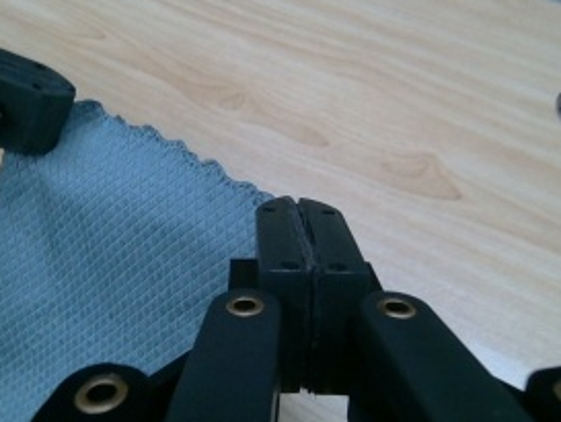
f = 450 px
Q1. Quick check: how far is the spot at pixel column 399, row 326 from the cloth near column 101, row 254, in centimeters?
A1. Around 8 cm.

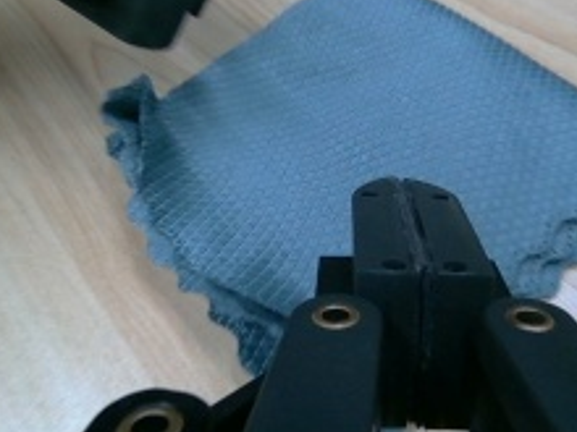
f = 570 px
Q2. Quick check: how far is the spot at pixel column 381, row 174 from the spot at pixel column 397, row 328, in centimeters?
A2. Around 9 cm.

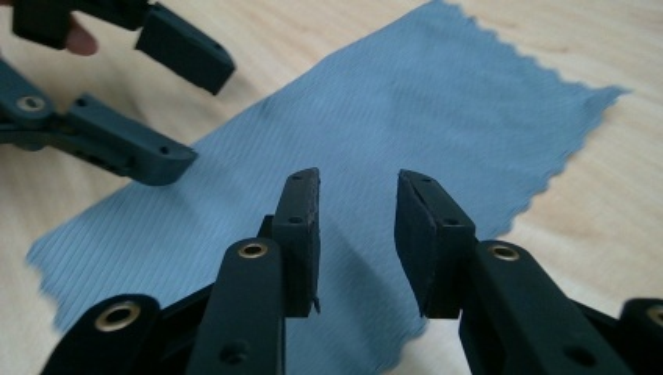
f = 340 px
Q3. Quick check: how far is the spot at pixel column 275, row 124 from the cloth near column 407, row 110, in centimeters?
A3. Around 7 cm.

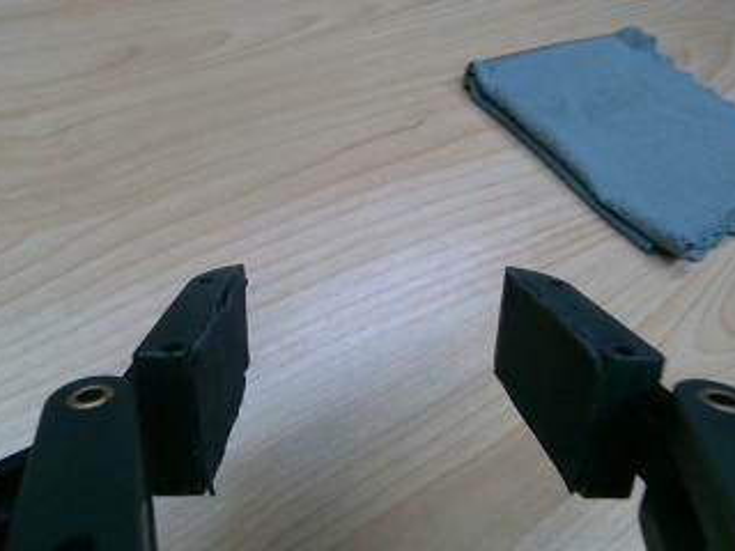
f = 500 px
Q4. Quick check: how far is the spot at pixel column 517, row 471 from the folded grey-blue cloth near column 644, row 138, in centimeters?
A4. Around 17 cm.

